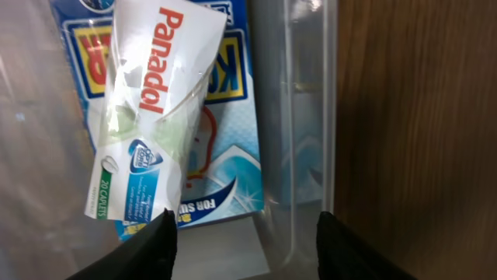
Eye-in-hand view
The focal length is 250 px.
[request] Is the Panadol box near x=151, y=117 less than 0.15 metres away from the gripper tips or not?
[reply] yes
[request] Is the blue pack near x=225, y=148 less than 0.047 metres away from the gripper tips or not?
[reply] no
